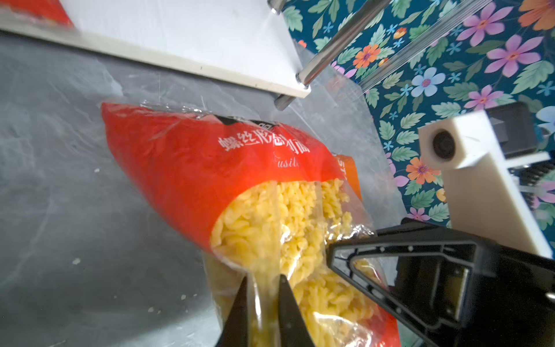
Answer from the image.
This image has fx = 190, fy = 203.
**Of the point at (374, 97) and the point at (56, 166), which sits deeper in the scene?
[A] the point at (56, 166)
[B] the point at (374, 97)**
[B] the point at (374, 97)

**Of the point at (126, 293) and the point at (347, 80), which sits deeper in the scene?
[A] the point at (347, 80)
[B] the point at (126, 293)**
[A] the point at (347, 80)

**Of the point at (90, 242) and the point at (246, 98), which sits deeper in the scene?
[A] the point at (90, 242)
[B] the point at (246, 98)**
[B] the point at (246, 98)

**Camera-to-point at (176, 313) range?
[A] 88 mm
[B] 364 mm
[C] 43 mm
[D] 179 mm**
[D] 179 mm

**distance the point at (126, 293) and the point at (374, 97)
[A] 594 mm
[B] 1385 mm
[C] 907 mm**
[C] 907 mm

